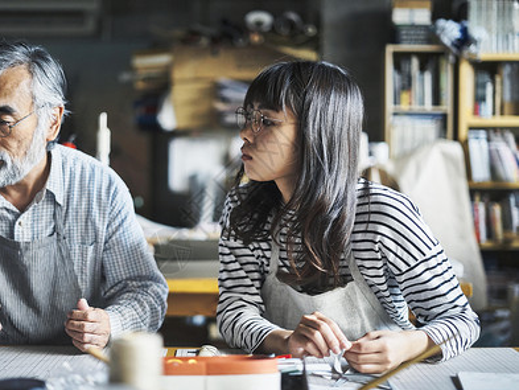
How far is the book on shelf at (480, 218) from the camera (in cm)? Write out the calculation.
Edges: (478, 192), (481, 244)
True span ≈ 29.9 cm
Apparent span = √((481 − 478)² + (244 − 192)²) = 52 px
Focal length ≈ 650 px
Distance = focal length × true span ÷ apparent span = 650 × 29.9 ÷ 52 = 373.8 cm
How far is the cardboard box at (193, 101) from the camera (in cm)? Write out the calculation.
Edges: (193, 78), (193, 130)
True span ≈ 31.5 cm
Apparent span = 130 − 78 = 52 px
Distance = focal length × true span ÷ apparent span = 650 × 31.5 ÷ 52 = 393.8 cm
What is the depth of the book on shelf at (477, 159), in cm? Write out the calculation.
Edges: (476, 129), (481, 182)
True span ≈ 30.4 cm
Apparent span = √((481 − 476)² + (182 − 129)²) = 53 px
Distance = focal length × true span ÷ apparent span = 650 × 30.4 ÷ 53 = 372.8 cm
